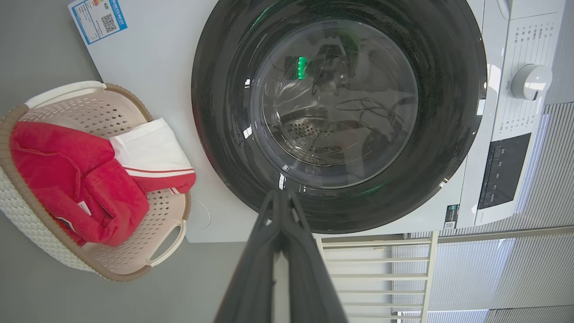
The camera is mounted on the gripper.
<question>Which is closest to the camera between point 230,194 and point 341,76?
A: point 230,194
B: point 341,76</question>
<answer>B: point 341,76</answer>
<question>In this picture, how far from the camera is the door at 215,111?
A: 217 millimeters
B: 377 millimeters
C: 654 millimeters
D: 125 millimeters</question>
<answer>B: 377 millimeters</answer>
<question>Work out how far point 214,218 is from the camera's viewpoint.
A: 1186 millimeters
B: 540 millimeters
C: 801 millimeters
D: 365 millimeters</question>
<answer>B: 540 millimeters</answer>
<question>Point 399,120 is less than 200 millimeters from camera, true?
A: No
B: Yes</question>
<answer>A: No</answer>
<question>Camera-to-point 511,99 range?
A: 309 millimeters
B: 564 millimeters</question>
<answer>A: 309 millimeters</answer>
